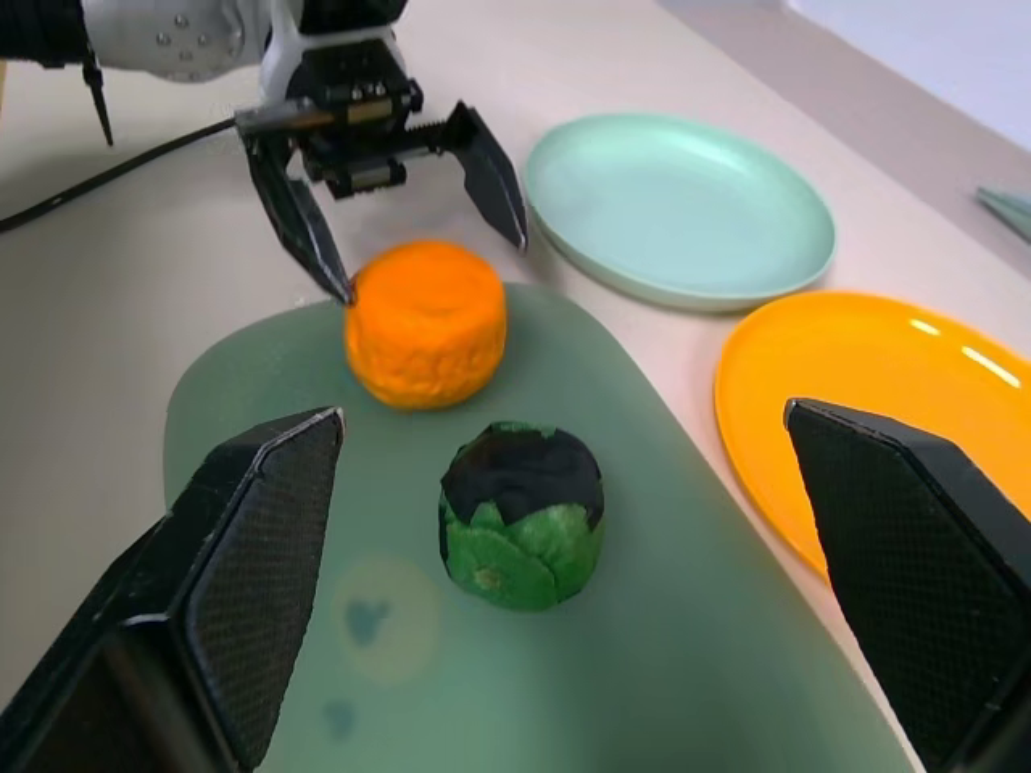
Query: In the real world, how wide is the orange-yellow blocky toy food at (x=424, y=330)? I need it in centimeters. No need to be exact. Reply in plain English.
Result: The true width of the orange-yellow blocky toy food at (x=424, y=330) is 6 cm.
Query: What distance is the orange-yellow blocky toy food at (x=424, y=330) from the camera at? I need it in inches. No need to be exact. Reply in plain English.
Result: From where the picture was taken, the orange-yellow blocky toy food at (x=424, y=330) is about 9 in away.
